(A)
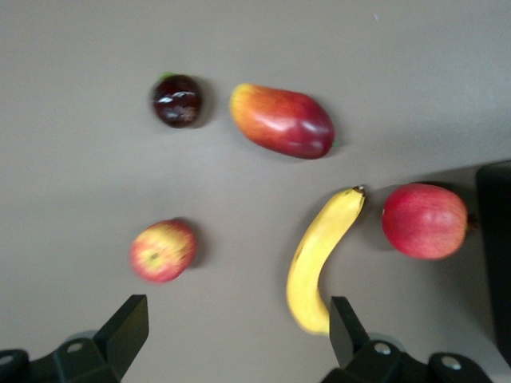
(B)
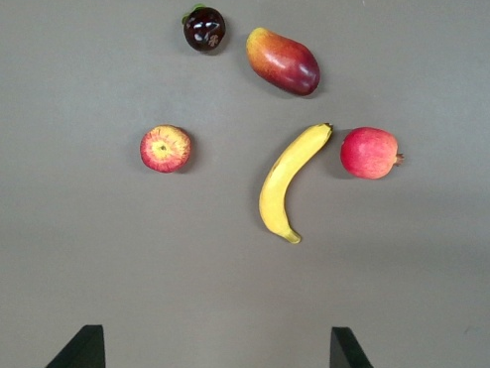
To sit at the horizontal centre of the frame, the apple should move right.
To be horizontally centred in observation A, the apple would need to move right.
